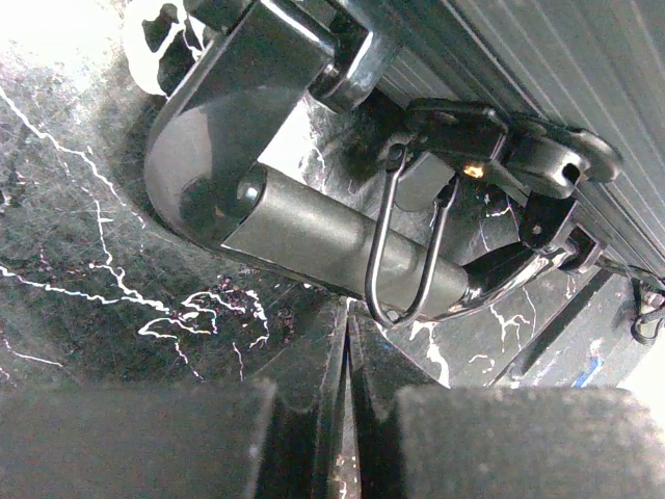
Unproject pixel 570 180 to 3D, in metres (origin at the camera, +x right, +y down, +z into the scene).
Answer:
(0.056, -0.016, 0.102)

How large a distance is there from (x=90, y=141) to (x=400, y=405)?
9.7 centimetres

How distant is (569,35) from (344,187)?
0.286 feet

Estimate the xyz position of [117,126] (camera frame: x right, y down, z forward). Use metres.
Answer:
(-0.048, -0.028, 0.104)

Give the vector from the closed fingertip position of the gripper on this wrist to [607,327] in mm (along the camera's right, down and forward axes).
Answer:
(189, 36, 156)

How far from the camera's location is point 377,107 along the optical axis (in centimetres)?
14.0

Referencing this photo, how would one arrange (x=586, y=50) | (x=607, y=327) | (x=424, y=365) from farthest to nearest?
(x=607, y=327) > (x=424, y=365) > (x=586, y=50)

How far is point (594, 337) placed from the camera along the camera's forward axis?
0.298 m

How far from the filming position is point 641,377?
0.380 meters

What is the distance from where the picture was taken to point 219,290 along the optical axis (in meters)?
0.131

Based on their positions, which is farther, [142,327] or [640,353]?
[640,353]

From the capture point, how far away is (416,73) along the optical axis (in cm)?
10.2

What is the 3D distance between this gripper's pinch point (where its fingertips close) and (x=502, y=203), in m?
0.091

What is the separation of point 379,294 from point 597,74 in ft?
0.280

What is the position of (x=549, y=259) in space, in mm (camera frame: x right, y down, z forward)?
(75, 3, 152)

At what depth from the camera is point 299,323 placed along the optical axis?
0.495 ft

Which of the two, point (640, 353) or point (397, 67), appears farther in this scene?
point (640, 353)

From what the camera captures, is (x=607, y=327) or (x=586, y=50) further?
(x=607, y=327)

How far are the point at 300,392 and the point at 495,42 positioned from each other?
0.216 feet

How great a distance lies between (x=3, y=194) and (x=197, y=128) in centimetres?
4.6

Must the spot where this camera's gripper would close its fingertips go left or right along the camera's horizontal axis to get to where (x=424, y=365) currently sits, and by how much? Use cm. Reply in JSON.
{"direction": "right", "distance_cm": 3.6}

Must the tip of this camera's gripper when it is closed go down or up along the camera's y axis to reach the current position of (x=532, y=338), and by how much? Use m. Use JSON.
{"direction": "down", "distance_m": 0.031}

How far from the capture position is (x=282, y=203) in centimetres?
10.8

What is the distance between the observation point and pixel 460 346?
208mm

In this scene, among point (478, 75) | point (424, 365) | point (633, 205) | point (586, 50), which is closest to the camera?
point (586, 50)

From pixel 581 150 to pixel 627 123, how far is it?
0.053ft

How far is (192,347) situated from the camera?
13.1cm
